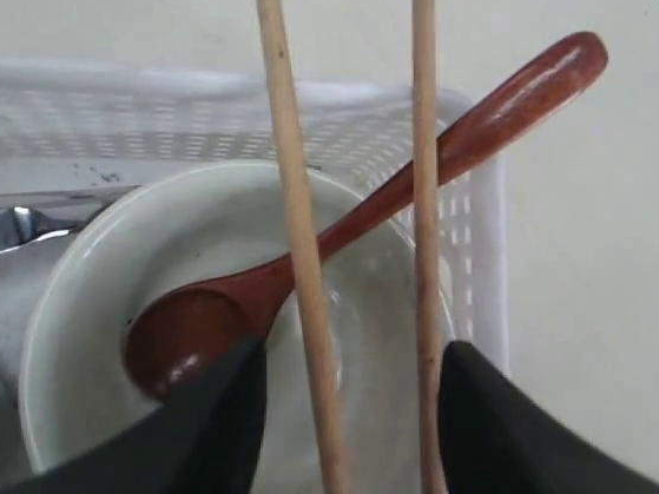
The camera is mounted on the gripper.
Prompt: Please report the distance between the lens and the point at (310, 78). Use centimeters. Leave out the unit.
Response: 24.7

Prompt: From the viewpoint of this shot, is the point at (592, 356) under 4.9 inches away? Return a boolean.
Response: false

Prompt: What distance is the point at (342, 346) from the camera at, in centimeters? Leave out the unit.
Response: 22.7

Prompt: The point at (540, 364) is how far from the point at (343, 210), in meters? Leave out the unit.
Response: 0.151

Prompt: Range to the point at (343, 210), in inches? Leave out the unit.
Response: 7.3

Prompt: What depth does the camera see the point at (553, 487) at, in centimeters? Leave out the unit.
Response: 6.7

